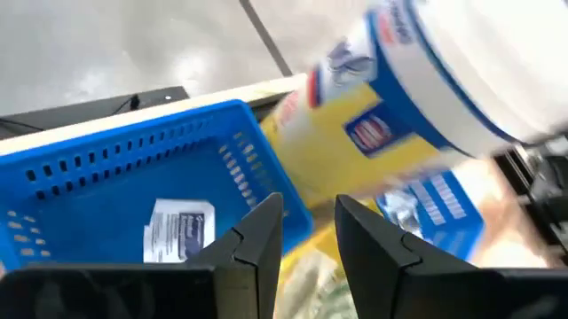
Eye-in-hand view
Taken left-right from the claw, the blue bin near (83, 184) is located 5.5 in to the left.
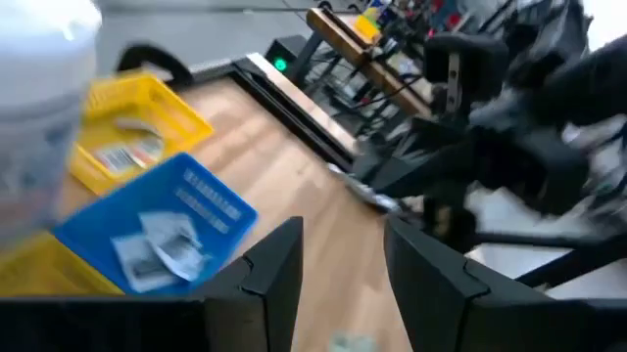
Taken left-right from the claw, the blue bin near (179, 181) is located 6.5 in to the left.
